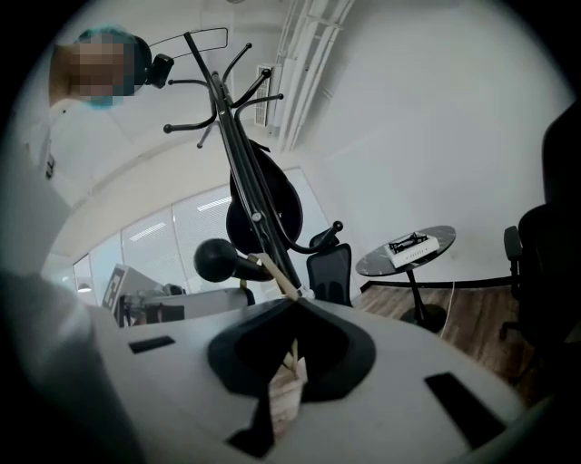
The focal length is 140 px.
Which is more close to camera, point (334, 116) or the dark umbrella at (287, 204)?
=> the dark umbrella at (287, 204)
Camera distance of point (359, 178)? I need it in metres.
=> 1.598 m
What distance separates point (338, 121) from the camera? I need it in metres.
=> 1.515 m
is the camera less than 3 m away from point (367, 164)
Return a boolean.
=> true
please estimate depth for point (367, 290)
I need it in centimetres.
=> 200.5 cm
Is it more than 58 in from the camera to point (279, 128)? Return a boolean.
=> true
